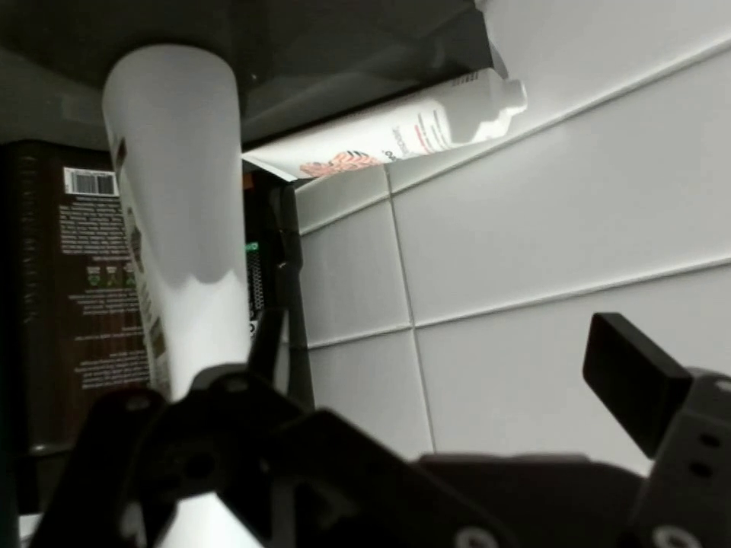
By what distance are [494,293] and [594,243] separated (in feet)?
0.16

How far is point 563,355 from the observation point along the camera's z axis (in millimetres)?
243

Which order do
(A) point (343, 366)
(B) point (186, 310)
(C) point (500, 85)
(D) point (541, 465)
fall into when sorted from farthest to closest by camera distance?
(A) point (343, 366), (C) point (500, 85), (B) point (186, 310), (D) point (541, 465)

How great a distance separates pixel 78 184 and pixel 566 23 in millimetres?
231

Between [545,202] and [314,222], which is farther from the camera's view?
[314,222]

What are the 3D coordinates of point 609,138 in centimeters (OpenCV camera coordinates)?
(10.0, -5.6, 23.6)

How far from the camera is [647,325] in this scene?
222 mm

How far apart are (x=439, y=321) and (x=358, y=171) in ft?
0.32

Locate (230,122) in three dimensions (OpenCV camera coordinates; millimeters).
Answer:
(-49, -54, 198)

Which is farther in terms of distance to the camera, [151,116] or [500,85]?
[500,85]

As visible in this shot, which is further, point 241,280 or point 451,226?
point 451,226

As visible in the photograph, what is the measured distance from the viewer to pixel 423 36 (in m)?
0.21

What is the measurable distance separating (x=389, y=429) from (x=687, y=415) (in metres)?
0.21

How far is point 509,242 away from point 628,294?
0.06 m

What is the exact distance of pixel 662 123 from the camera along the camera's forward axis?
0.736 feet

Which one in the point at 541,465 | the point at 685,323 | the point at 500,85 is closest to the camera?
the point at 541,465

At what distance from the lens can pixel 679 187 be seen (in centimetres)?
21.9

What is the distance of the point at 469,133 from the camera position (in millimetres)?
242

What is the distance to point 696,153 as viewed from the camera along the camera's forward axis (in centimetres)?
21.6

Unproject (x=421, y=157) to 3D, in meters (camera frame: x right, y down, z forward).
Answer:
(0.028, -0.060, 0.289)

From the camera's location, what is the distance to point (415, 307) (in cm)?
29.1

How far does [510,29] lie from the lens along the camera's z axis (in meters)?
0.26

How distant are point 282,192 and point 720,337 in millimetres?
222
